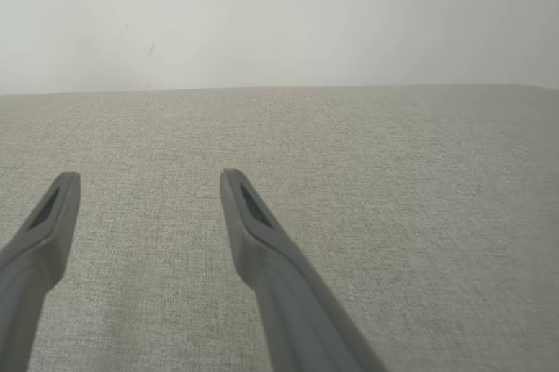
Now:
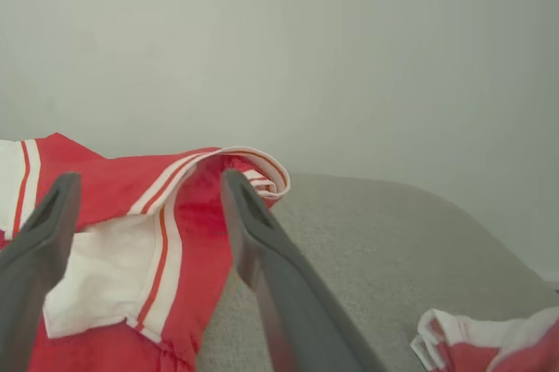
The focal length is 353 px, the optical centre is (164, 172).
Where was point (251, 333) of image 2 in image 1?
[405, 193]
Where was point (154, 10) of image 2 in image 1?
out of view
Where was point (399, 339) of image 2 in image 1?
[556, 195]
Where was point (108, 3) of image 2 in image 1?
out of view
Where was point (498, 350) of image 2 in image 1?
out of view
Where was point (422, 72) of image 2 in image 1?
out of view
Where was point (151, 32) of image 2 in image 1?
out of view
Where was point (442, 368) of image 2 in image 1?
out of view
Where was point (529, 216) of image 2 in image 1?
out of view
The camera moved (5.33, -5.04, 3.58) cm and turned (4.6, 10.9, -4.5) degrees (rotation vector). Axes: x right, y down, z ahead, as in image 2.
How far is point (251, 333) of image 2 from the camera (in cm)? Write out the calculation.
In image 1: (405, 193)
Lens distortion: small
Without the rotation = (405, 193) rotated by (-4.6, -10.9, 4.5) degrees = (316, 233)
Shift in y = 233 - 333 = -100 px
Pixels from centre = 233 - 172 = 61 px
Depth = (focal length × move down - pixels from centre × move ahead) / shift = (353 × (-5.04) - 61 × 3.58) / (-100) = (-1779.12 - 218.38) / (-100) = -1997.5 / (-100) = 20.0 cm
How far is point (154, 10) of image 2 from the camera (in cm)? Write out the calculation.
In image 1: out of view, so can't triangulate
Depth by eye ≈ 44.1 cm
